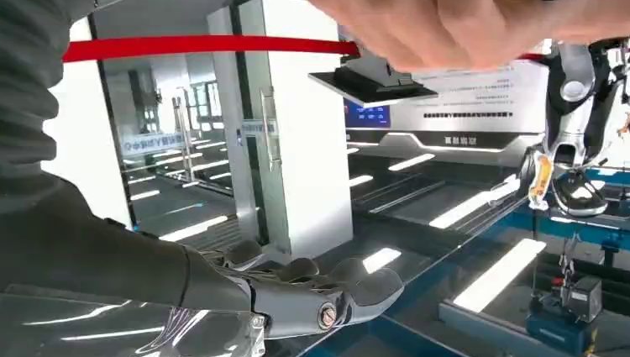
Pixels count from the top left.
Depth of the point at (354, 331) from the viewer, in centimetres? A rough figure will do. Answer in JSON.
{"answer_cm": 248}
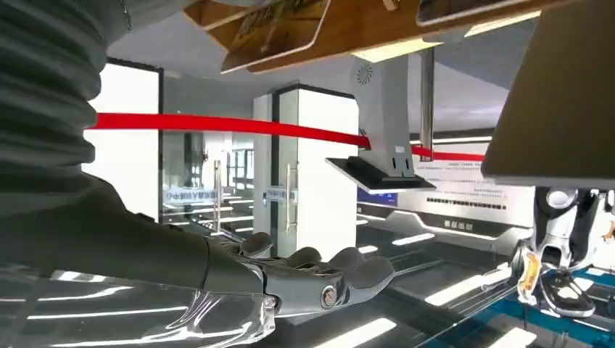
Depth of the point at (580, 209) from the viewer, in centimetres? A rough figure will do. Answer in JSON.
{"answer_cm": 151}
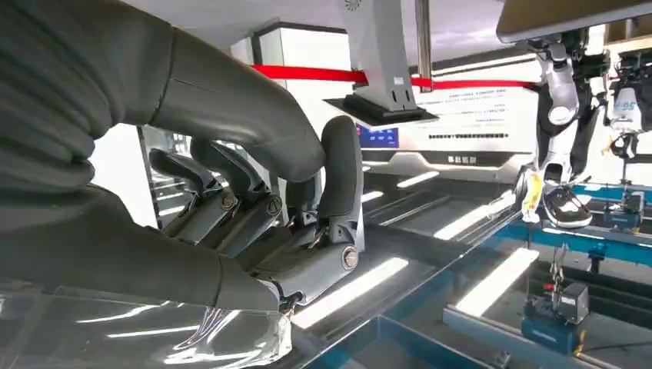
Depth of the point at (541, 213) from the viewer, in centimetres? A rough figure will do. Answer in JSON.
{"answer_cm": 198}
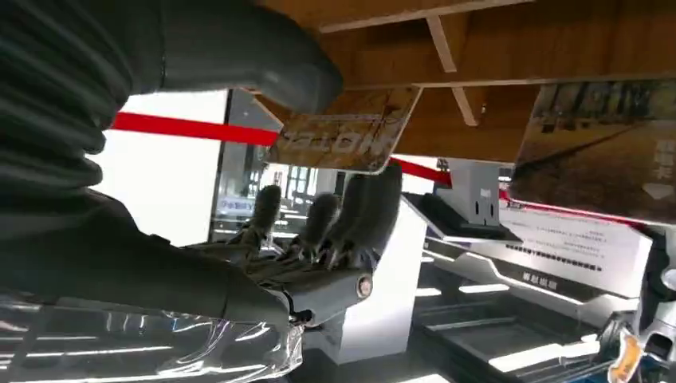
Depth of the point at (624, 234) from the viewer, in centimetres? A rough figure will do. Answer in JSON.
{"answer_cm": 582}
